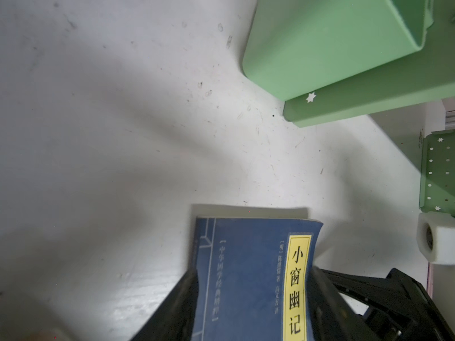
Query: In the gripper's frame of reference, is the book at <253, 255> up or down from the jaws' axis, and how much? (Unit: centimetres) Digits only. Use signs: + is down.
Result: 4
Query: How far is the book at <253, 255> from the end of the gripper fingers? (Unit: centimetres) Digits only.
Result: 6
